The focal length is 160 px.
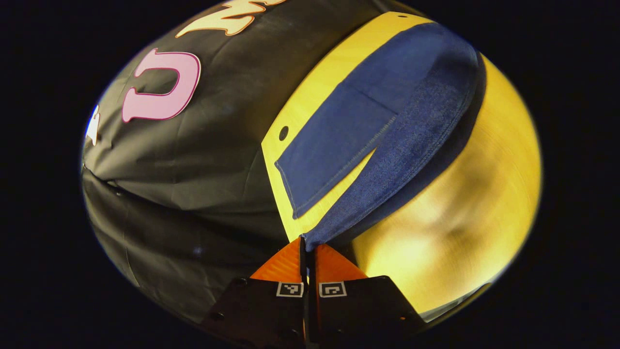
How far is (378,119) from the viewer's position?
0.200 meters

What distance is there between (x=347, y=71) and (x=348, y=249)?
41.5cm

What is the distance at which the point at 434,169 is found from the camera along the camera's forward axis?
0.126m

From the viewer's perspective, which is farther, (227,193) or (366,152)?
(227,193)

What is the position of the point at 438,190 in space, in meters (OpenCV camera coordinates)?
(0.142, 0.016, 0.128)

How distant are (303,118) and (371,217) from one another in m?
0.324

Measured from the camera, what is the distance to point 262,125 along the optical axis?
1.758 feet

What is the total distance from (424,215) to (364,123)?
174mm

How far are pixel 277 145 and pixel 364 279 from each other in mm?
456

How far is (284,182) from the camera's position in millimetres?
372

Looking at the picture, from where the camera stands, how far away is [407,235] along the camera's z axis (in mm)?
145

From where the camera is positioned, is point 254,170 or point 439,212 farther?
point 254,170

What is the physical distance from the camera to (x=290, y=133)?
411mm

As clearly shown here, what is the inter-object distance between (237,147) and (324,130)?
0.410m

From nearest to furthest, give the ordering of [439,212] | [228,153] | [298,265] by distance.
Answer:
[298,265] → [439,212] → [228,153]

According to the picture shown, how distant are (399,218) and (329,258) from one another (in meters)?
0.111

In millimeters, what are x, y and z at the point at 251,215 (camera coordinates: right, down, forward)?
(-271, 202, 664)

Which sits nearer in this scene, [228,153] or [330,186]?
[330,186]

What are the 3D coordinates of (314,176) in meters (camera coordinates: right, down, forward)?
(0.009, -0.001, 0.292)

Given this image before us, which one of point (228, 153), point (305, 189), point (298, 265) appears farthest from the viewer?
point (228, 153)

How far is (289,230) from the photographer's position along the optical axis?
321 millimetres

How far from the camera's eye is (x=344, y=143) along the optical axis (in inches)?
9.72

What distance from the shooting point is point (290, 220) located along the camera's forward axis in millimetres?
326
